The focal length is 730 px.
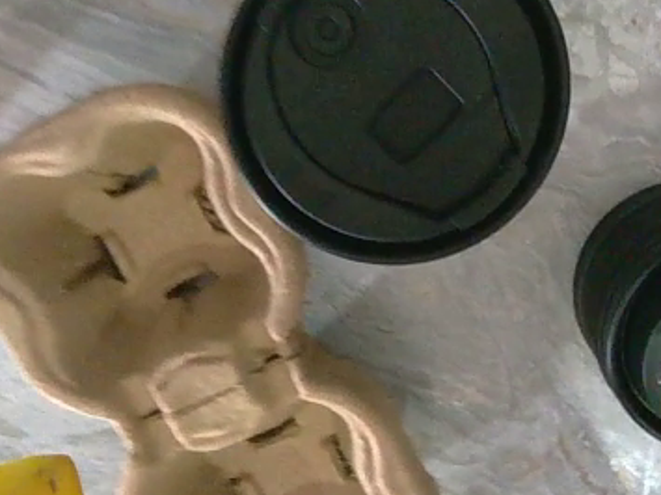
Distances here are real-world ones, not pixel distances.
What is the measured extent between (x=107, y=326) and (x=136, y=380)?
25 millimetres

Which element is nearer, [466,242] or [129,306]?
[466,242]

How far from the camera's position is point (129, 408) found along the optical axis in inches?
10.43

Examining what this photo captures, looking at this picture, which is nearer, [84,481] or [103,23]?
[103,23]

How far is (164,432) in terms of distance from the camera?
0.888ft

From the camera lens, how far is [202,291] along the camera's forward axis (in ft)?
0.925

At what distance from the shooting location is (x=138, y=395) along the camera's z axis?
0.267m

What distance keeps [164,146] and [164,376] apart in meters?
0.082

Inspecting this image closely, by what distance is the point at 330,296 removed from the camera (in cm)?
30.9

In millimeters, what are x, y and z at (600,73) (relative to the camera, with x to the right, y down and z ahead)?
(107, -69, 277)

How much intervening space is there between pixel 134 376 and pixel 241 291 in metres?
0.048

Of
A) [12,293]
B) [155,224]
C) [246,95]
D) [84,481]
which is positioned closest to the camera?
[246,95]

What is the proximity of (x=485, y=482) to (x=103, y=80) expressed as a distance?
0.236 metres

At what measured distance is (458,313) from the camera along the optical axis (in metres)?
0.305

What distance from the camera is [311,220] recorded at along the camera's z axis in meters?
0.182

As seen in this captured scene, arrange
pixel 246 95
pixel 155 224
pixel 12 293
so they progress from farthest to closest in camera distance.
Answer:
pixel 155 224, pixel 12 293, pixel 246 95

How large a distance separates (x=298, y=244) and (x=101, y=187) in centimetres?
8.3

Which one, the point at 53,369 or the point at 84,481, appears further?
the point at 84,481

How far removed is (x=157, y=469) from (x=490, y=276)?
0.149 meters

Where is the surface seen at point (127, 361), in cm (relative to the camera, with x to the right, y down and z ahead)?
(-7.4, 4.1, 27.3)

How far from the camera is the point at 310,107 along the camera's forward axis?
0.566 ft

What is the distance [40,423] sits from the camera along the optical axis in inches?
13.21

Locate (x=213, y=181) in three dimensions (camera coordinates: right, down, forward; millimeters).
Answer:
(-39, -22, 244)
